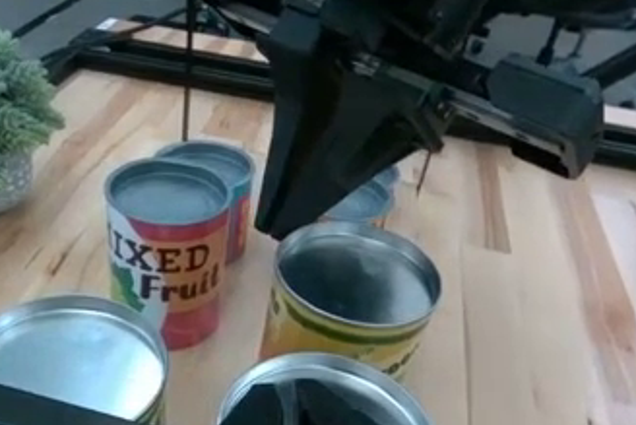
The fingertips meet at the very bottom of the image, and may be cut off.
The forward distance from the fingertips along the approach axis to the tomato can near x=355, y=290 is 0.14 m.
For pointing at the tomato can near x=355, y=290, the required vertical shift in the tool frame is down.
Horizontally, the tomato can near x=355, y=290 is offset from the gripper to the right.
